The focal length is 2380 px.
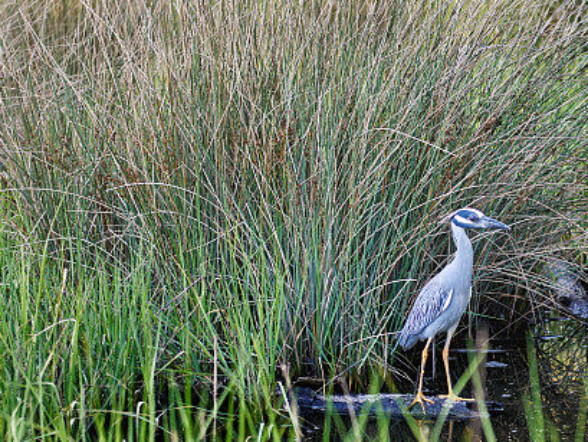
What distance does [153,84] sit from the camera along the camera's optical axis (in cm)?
726

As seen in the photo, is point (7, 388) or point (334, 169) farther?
point (334, 169)

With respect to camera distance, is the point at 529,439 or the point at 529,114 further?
the point at 529,114

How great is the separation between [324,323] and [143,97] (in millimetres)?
875

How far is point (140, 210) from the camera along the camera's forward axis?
24.2 feet

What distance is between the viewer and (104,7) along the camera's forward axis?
802 cm

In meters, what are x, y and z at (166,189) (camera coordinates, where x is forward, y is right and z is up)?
(7.29, -0.39, 0.10)

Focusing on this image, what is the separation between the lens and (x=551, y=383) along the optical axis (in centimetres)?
734

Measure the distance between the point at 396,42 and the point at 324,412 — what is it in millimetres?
1250

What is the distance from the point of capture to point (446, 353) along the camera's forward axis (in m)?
6.69

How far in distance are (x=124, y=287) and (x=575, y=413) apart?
1.33m

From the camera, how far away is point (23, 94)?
24.9ft

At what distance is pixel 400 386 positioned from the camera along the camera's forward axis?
7326mm

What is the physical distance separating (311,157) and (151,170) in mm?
549

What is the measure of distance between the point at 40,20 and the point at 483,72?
360 cm

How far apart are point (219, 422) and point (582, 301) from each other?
273cm

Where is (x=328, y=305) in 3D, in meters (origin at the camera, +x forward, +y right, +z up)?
(7.18, 0.10, -0.26)

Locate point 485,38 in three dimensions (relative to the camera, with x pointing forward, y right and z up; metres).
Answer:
(7.75, 0.62, 0.60)

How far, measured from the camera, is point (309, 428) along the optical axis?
6.58m

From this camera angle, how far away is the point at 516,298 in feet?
28.4
